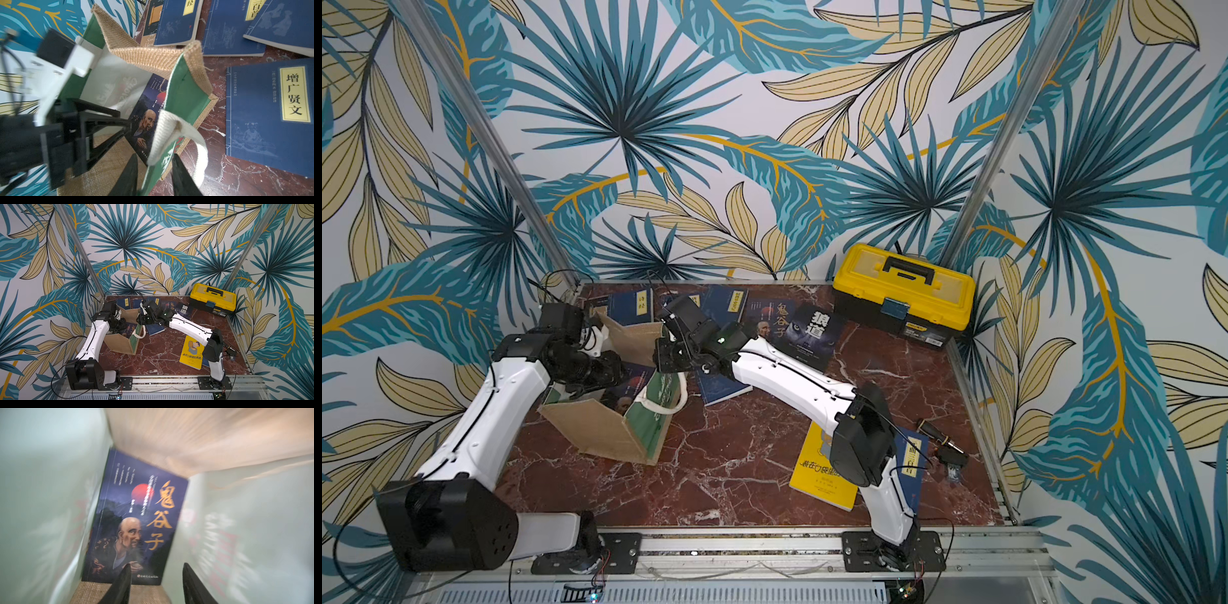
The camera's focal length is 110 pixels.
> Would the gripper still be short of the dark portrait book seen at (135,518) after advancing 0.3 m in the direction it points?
no
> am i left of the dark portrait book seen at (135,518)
no
